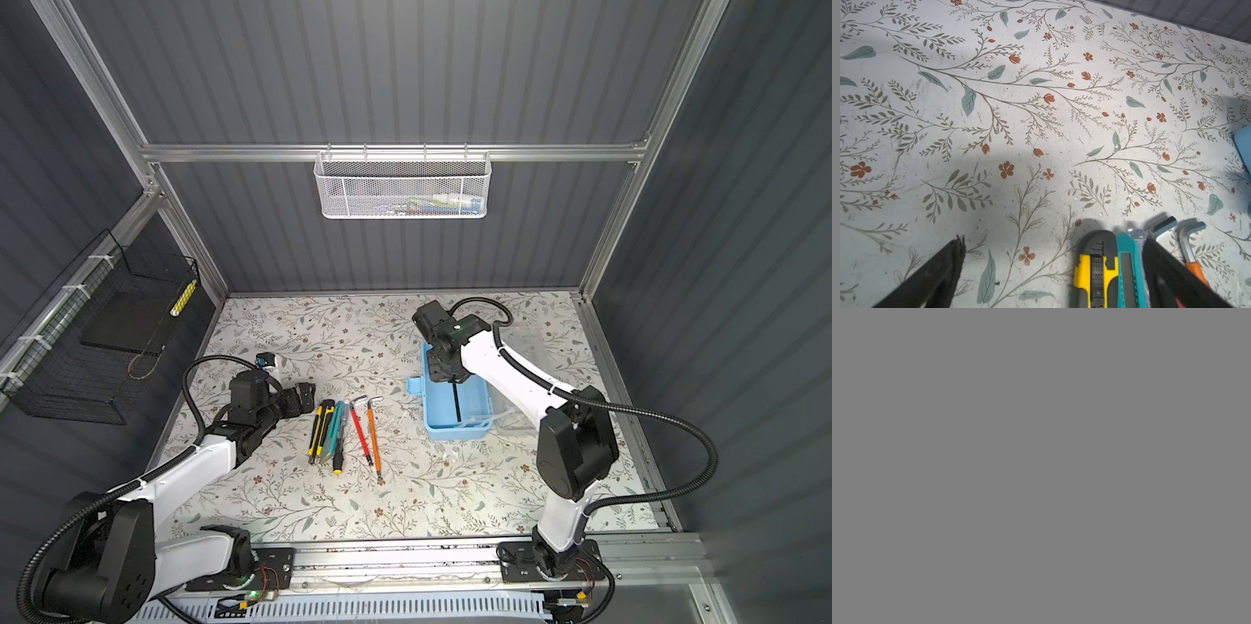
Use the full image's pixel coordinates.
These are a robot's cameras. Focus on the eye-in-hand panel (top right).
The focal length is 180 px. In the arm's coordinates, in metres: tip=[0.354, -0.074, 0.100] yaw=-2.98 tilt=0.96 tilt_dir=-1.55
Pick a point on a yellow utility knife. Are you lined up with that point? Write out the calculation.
Yellow utility knife: pixel (1096, 273)
Going straight down, the gripper lands at: (1031, 249)
Error right in the image ≈ 0.057 m
Error up in the image ≈ -0.018 m
Image right, in the arm's axes = (cos(yaw), sin(yaw)) = (cos(-2.98), sin(-2.98)) = (-0.987, -0.161)
Image up, in the arm's axes = (-sin(yaw), cos(yaw)) = (0.161, -0.987)
Move = error right · image right + error up · image up = 0.057 · (-0.987, -0.161) + (-0.018) · (0.161, -0.987) = (-0.059, 0.009) m
Target = tip + move = (0.354, -0.074) + (-0.059, 0.009) = (0.295, -0.065) m
Length of the move = √((-0.059)² + 0.009²) = 0.060 m
Lined up (within 0.02 m)? 0.060 ≥ 0.02, so no
